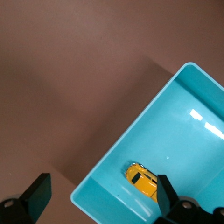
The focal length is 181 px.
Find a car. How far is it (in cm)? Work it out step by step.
Pixel: (142, 179)
Edge pixels: (138, 189), (151, 172)
Apparent size = √((151 - 138)² + (189 - 172)²) = 21 px
Real size ≈ 4.6 cm
Distance = focal length × real size / apparent size = 181 × 4.6 / 21 = 39.6 cm
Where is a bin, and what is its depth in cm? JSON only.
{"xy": [186, 150], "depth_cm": 40.1}
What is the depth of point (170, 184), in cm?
13.0
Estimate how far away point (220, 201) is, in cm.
33.8
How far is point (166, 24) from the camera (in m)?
0.380
